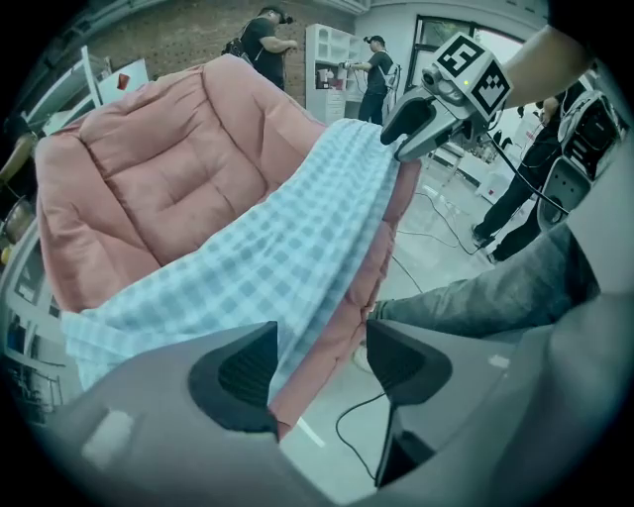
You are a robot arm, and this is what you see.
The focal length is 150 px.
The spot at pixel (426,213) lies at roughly 1074 millimetres from the camera.
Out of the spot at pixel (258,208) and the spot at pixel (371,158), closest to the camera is the spot at pixel (258,208).
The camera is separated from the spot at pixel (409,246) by 866 millimetres.
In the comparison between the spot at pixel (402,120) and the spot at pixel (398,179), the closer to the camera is the spot at pixel (402,120).
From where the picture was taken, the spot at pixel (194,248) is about 296 millimetres away.
